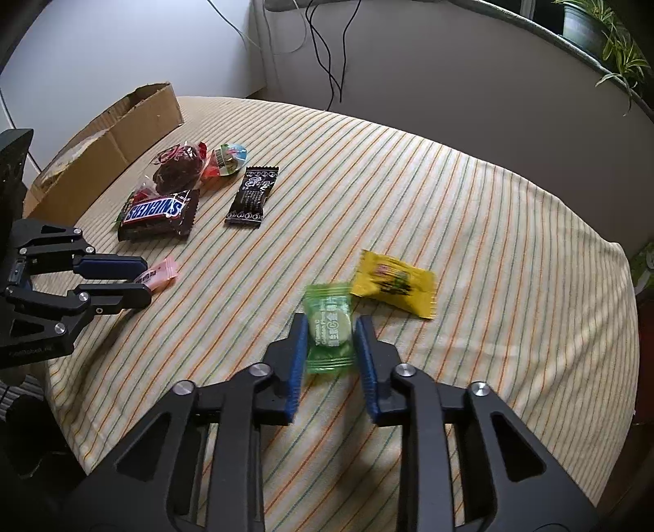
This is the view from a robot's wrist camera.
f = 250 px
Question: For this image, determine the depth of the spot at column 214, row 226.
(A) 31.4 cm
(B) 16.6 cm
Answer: (B)

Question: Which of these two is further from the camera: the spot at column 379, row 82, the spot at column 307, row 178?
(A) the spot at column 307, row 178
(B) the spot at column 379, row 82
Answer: (B)

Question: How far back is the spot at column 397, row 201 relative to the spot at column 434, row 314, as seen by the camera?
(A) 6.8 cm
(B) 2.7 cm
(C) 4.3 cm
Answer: (C)

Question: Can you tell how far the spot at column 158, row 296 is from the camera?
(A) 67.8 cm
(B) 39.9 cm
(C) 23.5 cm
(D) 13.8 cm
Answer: (D)

